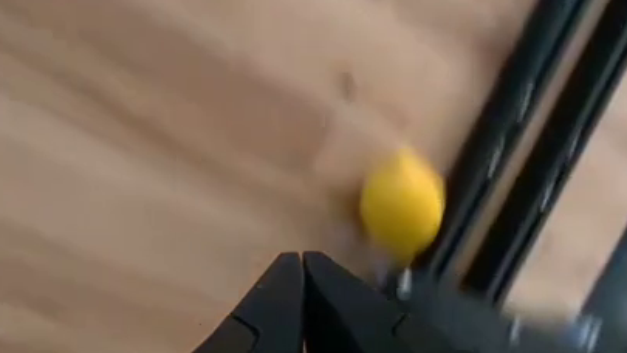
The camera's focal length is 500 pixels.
The picture puts the point at x=390, y=44 at a depth of 29.9 centimeters.
The picture puts the point at x=378, y=115 at a depth of 30.6 centimeters.
The picture puts the point at x=263, y=109 at a depth of 27.1 centimeters.
